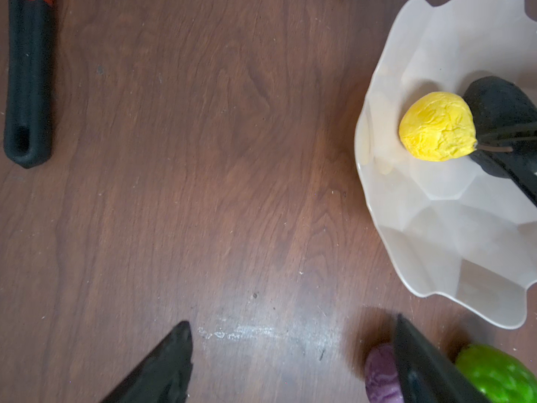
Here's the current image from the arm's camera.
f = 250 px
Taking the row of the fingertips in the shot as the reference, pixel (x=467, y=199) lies above it.
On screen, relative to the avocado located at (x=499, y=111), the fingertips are lower.
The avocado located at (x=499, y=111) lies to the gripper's right.
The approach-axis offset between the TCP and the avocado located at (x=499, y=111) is 16.2 centimetres.
